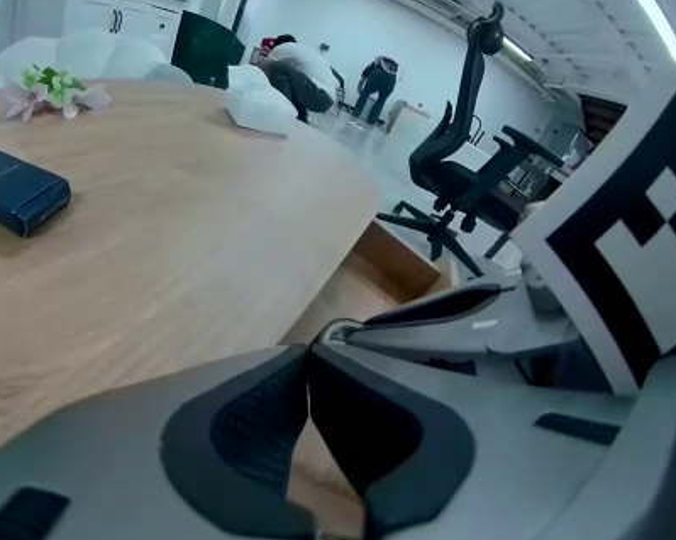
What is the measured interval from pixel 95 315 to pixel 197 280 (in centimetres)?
5.5

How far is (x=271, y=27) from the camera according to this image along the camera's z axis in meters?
3.200

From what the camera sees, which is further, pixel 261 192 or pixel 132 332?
pixel 261 192

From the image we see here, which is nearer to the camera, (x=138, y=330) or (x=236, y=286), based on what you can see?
(x=138, y=330)

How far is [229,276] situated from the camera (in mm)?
141

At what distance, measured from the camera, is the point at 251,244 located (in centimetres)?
16.8

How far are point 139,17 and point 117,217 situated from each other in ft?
5.579

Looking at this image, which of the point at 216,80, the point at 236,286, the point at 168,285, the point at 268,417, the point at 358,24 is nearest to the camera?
the point at 268,417

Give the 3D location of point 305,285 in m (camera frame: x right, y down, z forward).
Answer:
(-0.021, 0.010, 0.166)

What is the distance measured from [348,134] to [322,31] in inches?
108.37

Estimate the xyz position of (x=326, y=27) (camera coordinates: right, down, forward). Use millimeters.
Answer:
(-83, -4238, 3335)

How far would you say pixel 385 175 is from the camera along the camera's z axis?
6.697 feet

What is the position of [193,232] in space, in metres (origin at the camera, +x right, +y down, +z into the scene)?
(-0.093, -0.022, 0.150)

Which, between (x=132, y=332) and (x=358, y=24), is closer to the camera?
(x=132, y=332)

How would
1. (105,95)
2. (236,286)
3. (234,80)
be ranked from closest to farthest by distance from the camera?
(236,286)
(105,95)
(234,80)

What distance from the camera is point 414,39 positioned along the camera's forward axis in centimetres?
342.1

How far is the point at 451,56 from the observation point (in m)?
3.539

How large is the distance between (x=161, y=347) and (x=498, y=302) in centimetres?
15.6

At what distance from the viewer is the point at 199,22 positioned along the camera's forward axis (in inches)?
45.51

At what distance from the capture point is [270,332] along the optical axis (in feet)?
0.428

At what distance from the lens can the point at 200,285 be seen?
0.128 metres

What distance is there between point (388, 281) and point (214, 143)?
0.318 meters

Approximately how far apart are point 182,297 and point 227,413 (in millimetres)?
71
